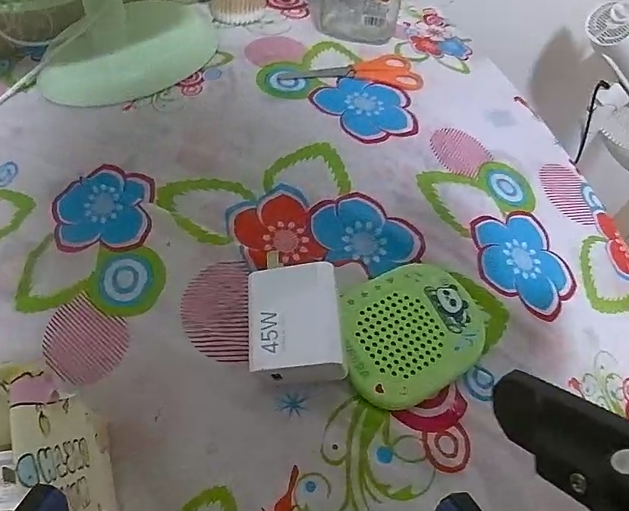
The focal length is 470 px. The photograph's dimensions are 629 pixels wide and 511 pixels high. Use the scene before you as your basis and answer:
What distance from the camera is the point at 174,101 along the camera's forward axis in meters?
0.358

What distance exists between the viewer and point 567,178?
362mm

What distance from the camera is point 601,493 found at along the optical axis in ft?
0.211

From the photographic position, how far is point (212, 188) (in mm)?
308

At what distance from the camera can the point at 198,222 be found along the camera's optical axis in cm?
29.1

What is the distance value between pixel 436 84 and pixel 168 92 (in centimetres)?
23.5

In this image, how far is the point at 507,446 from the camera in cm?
23.1

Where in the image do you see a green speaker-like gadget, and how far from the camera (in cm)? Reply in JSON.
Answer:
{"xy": [418, 333], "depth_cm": 25.5}

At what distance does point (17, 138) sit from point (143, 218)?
0.539 feet

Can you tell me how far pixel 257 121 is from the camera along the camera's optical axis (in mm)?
349

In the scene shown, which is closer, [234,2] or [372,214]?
[372,214]

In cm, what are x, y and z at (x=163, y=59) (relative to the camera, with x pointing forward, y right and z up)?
(36.8, -12.2, 17.7)

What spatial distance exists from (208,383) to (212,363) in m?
0.011

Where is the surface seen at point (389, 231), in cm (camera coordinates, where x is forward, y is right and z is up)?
(29.9, 4.8, 1.6)

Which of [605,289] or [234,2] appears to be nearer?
[605,289]

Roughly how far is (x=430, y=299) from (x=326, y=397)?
8.5cm

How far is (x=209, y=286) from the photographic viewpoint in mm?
266

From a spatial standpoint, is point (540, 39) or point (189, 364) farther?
point (540, 39)
